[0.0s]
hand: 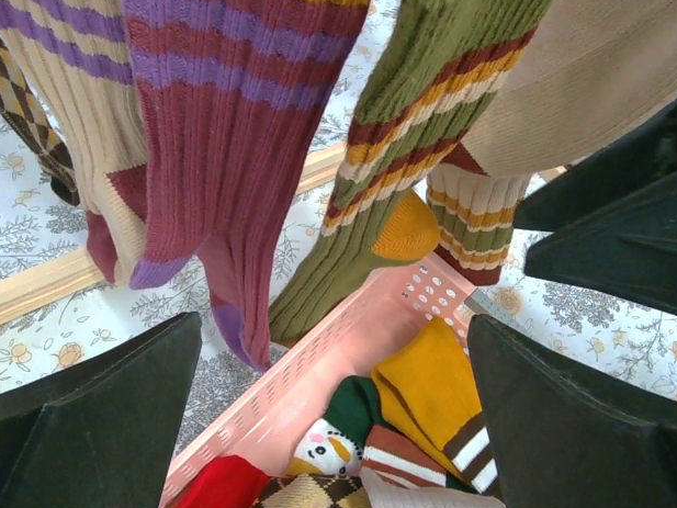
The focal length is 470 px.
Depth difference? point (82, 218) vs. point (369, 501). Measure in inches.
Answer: 4.8 inches
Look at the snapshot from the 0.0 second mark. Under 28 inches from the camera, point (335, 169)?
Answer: yes
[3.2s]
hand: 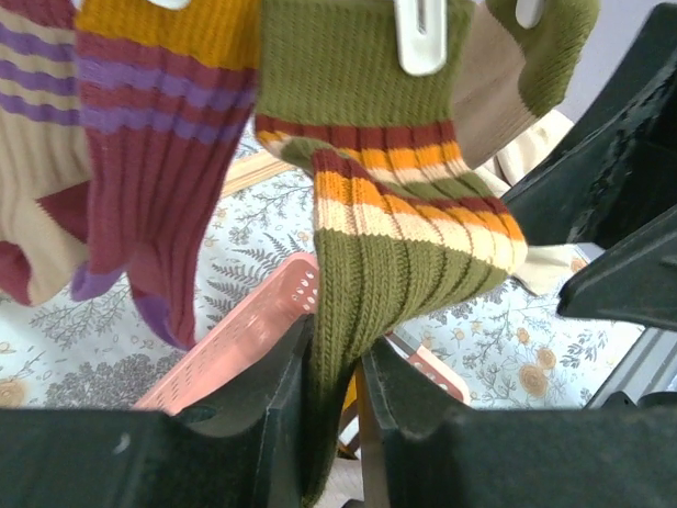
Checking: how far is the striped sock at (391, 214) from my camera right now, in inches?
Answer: 4.8 inches
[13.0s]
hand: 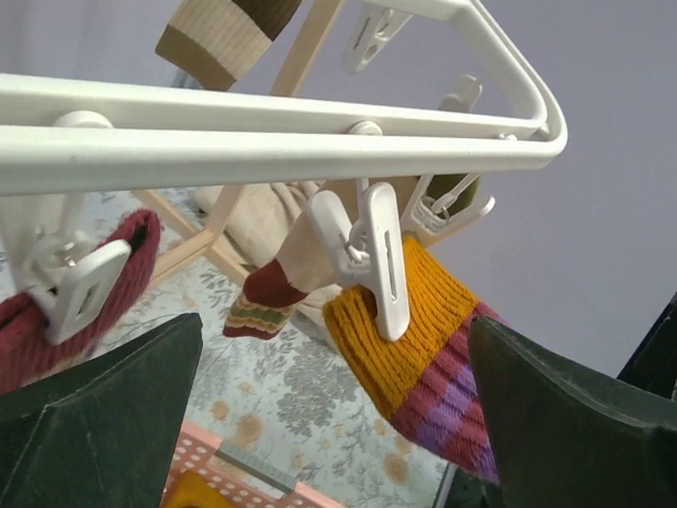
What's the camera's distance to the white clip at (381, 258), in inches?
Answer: 6.4 inches
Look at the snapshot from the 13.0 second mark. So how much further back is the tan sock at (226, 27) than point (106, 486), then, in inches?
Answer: 11.6 inches
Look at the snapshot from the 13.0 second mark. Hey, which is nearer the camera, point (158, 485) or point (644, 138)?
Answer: point (158, 485)
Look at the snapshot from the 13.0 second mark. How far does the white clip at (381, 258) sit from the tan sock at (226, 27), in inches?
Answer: 12.1 inches
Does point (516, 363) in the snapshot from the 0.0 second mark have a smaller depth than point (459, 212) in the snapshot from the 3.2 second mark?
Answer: yes
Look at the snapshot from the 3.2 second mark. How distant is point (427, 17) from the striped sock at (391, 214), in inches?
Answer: 2.1 inches
